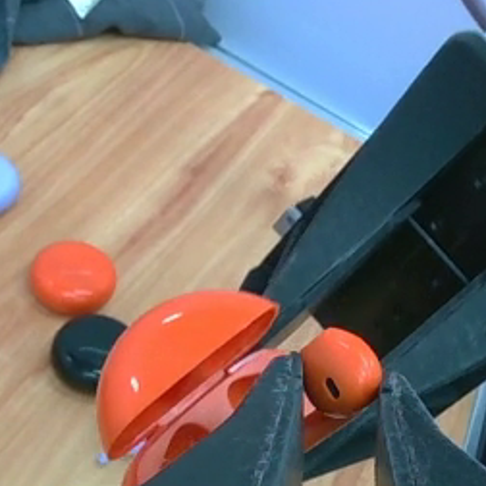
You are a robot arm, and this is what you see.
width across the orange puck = 4.6 cm.
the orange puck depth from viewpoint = 44.1 cm.
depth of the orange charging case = 14.1 cm.
